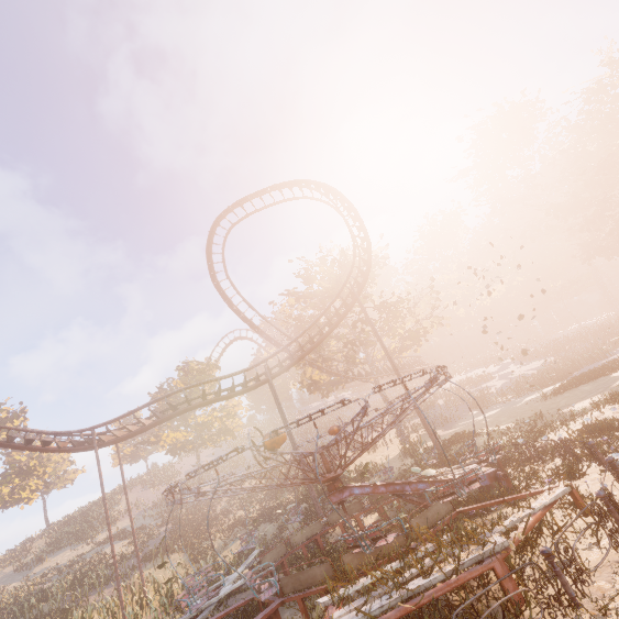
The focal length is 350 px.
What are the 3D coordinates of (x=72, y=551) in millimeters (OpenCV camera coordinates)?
(-27766, 28224, 40212)

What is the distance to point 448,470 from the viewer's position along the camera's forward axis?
46.5 ft

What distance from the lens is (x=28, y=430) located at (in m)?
19.1

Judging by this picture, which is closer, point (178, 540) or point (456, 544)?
point (456, 544)

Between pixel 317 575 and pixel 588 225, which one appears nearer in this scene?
pixel 317 575

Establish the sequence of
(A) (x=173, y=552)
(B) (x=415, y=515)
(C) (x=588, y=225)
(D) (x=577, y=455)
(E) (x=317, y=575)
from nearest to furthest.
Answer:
(E) (x=317, y=575) < (D) (x=577, y=455) < (B) (x=415, y=515) < (A) (x=173, y=552) < (C) (x=588, y=225)

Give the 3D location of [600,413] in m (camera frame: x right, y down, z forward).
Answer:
(11.96, 4.31, 14.94)

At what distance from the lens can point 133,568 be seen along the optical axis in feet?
82.8

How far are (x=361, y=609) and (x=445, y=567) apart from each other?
158 cm

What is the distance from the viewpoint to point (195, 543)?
85.6 feet

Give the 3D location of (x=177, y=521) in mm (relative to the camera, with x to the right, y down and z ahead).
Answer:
(-13402, 21461, 35211)

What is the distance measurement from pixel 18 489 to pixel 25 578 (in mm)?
8959

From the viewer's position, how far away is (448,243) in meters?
61.0

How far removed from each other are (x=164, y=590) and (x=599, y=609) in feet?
68.3

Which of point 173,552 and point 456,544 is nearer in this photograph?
point 456,544

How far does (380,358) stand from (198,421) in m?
25.4

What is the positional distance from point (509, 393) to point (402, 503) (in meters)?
25.8

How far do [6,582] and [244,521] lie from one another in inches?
1310

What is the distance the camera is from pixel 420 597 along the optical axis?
223 inches

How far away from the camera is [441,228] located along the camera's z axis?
59744 millimetres

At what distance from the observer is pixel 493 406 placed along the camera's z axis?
3356 centimetres

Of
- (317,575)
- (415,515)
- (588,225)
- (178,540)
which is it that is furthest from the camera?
(588,225)

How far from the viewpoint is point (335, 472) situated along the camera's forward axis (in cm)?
1108
